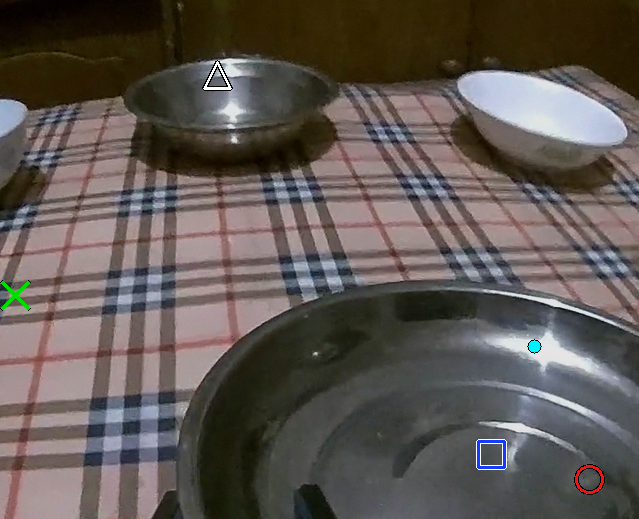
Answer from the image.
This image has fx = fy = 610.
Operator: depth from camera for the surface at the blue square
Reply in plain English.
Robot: The photo places the surface at the blue square at a depth of 21.1 centimetres.
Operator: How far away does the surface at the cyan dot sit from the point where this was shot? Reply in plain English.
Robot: The surface at the cyan dot sits 24.5 centimetres from the camera.
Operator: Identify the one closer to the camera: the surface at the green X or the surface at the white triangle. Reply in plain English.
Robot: In this photo, of the surface at the green X and the surface at the white triangle, the one closer to the camera is the surface at the green X.
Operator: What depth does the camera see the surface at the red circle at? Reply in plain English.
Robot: The distance from the camera to the surface at the red circle is 20.4 centimetres.
